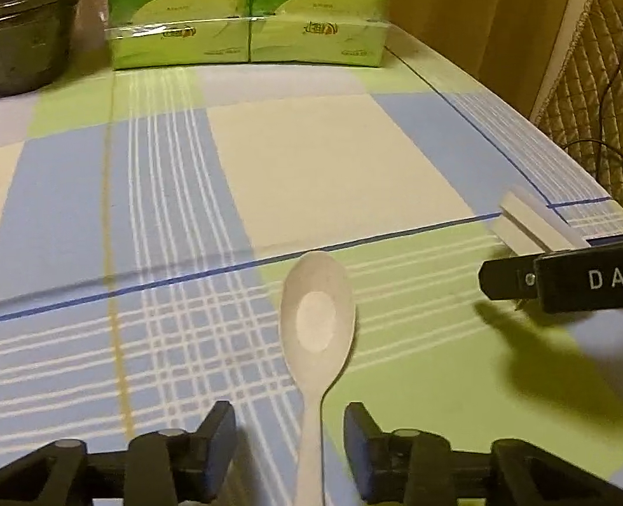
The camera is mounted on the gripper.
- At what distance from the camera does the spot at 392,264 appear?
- Its depth is about 0.253 m.
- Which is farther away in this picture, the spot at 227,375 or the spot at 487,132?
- The spot at 487,132 is the farther one.
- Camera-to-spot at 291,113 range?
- 0.363 m, roughly.
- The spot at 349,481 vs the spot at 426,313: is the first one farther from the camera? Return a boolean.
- False
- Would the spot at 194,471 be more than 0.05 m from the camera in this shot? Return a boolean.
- True
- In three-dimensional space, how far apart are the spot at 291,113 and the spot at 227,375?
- The distance is about 0.235 m.
